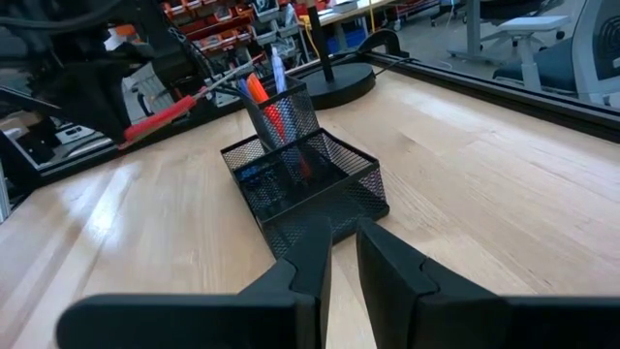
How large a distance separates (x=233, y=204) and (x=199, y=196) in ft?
0.218

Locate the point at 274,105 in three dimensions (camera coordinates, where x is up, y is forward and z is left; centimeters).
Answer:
(6.9, 30.2, 3.5)

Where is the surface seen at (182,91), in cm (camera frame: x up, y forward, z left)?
(16.8, 61.5, 25.1)

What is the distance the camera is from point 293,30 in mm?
2075

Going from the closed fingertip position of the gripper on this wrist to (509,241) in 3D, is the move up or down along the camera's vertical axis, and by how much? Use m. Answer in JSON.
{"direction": "down", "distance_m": 0.025}

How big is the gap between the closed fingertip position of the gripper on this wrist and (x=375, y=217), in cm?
16.2

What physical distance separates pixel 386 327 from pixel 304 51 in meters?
2.334

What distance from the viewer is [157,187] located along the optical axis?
1.492 ft

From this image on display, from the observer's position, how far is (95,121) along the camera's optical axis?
29.7 centimetres

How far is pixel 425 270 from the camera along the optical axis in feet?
0.224

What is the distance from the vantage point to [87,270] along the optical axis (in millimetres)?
330

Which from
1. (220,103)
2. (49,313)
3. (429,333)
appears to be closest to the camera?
(429,333)

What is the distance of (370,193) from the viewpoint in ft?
0.878

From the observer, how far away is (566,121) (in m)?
0.299

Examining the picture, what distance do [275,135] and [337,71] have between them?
322 millimetres

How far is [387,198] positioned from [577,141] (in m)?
0.174

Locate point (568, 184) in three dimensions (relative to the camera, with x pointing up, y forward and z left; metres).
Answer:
(-0.005, 0.240, -0.196)

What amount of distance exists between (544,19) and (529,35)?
73 millimetres

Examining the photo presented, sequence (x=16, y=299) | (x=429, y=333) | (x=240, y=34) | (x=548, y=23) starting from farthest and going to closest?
(x=240, y=34) > (x=548, y=23) > (x=16, y=299) > (x=429, y=333)

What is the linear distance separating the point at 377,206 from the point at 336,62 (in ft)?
1.605

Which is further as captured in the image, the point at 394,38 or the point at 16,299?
the point at 394,38

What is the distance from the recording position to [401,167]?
0.323 m

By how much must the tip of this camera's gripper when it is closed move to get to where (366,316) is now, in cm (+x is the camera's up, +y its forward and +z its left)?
(-6.9, 9.1, -2.4)

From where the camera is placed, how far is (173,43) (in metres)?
0.565

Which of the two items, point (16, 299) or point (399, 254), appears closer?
point (399, 254)

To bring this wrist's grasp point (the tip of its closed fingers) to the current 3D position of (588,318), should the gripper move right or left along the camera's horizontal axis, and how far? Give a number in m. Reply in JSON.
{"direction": "right", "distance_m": 0.021}
